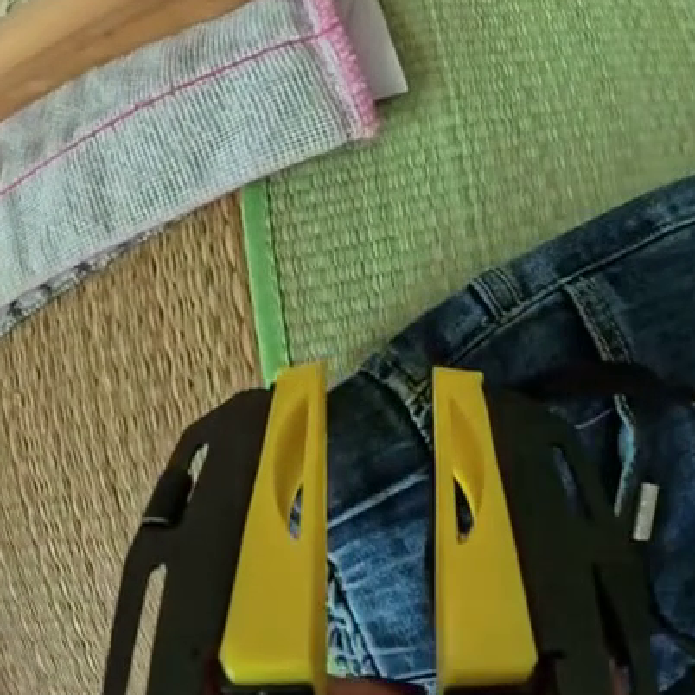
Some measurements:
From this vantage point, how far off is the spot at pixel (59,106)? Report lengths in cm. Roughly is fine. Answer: 25 cm
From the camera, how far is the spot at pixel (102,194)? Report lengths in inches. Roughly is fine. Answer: 9 in
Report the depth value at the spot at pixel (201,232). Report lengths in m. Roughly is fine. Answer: 0.26 m
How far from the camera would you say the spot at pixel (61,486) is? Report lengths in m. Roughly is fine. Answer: 0.26 m
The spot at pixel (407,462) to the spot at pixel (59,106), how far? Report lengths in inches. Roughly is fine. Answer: 11 in
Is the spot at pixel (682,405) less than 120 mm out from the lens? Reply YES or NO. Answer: NO
